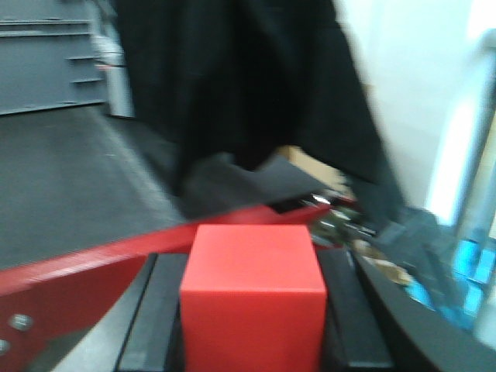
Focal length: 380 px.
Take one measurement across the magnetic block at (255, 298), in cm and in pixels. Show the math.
True span ≈ 3.5 cm
Edge pixels: (180, 298), (325, 298)
Apparent span = 325 - 180 = 145 px
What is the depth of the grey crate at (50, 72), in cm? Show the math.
True span ≈ 23.0 cm
Edge pixels: (49, 22), (52, 107)
Apparent span = √((52 - 49)² + (107 - 22)²) = 85 px
Depth = focal length × true span / apparent span = 380 × 23.0 / 85 = 102.8 cm
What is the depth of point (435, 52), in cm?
129.7
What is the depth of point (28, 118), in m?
1.039
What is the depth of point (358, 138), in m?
0.605
